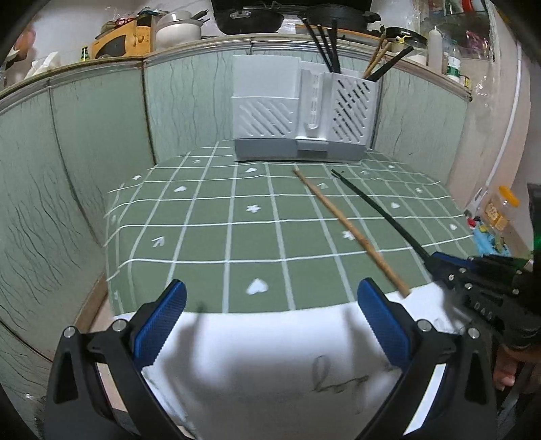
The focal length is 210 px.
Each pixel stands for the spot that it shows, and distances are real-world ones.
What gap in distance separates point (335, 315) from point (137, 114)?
90.5cm

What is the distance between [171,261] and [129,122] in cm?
74.5

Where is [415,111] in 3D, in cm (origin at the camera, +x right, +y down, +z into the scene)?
(52.6, -40.8, 53.4)

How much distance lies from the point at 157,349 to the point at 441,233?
0.320 meters

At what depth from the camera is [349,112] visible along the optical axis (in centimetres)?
29.3

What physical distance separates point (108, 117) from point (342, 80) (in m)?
0.708

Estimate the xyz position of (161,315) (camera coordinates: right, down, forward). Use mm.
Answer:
(-51, 43, 81)

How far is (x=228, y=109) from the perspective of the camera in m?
0.653

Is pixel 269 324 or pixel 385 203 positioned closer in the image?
pixel 269 324

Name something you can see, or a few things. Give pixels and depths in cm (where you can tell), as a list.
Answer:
- wooden chopstick [350, 227]: 20.6 cm
- white lettered cloth [270, 355]: 11.2 cm
- bowl [178, 28]
- green panelled wall [84, 135]

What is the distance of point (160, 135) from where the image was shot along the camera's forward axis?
0.730 m

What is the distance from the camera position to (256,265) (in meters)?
0.172

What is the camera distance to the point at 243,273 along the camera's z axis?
0.164m

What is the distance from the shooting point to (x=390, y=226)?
0.216 metres

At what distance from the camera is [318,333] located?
125mm

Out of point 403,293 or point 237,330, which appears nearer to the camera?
point 237,330

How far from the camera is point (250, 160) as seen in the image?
0.333 m

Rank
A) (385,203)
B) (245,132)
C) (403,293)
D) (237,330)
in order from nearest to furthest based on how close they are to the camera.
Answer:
(237,330), (403,293), (385,203), (245,132)
